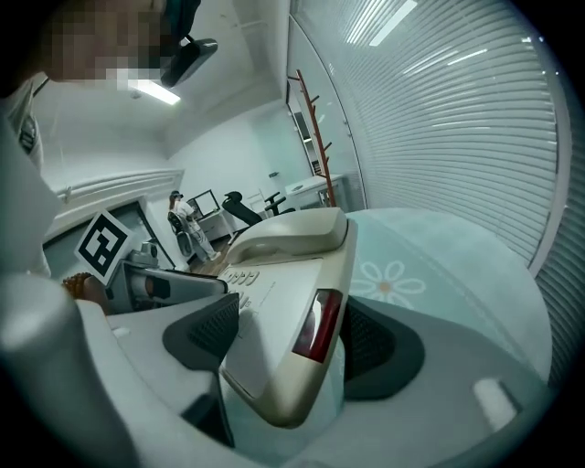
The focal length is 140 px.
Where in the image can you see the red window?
(316, 324)

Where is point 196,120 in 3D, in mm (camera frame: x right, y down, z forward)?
(-2090, -2471, 2216)

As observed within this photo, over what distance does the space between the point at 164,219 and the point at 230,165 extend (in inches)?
73.54

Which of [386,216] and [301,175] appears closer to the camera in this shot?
[386,216]

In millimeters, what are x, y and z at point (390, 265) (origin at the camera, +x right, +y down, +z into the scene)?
(231, 80, 273)

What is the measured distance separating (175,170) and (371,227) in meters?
3.699

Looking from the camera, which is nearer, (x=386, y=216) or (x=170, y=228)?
(x=386, y=216)

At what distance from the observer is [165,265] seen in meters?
2.411

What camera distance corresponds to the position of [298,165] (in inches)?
106.22

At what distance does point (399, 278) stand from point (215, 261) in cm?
282.3

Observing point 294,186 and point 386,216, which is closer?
point 386,216

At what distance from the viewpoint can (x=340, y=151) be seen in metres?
1.126

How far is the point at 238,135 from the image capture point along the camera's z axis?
2426 mm

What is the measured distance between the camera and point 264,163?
2666 mm

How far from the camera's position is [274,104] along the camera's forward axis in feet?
7.186

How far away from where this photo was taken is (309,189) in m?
1.299

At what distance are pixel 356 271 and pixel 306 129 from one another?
10.082ft

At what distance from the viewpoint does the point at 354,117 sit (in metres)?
0.716
